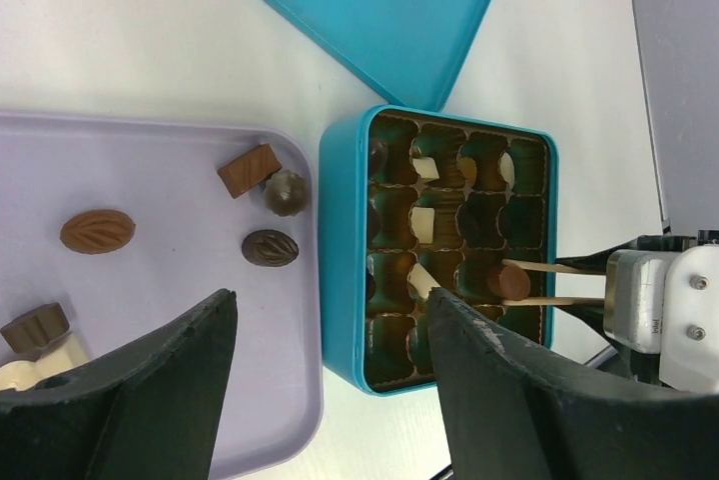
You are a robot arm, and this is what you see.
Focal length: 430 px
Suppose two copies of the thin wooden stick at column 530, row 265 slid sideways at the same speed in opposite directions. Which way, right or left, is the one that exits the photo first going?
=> Right
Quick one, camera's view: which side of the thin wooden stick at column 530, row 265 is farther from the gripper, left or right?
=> Right
